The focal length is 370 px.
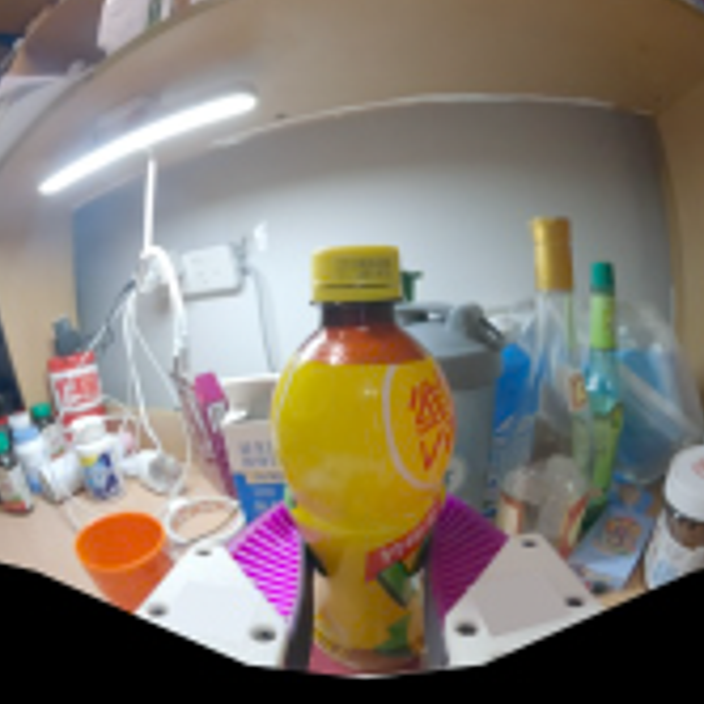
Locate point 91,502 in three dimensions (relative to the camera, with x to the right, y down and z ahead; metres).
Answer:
(-0.360, 0.208, 0.378)

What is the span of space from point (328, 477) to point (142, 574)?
0.622 ft

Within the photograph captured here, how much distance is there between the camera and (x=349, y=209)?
1.753 ft

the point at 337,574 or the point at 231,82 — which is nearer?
the point at 337,574

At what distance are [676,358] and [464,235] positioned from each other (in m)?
0.348

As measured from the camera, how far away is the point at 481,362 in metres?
0.229

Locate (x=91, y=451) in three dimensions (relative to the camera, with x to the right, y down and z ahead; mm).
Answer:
(-331, 128, 368)

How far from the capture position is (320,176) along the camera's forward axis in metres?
0.535

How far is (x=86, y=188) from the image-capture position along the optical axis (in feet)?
1.462

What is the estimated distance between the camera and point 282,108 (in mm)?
352

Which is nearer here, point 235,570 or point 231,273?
point 235,570

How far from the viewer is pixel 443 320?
0.813 ft

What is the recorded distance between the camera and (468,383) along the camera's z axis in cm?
23.1

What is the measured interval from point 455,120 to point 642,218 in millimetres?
339

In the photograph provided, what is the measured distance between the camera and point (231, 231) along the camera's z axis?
582mm

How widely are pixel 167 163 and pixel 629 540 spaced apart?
73.4cm

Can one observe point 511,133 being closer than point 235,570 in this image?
No
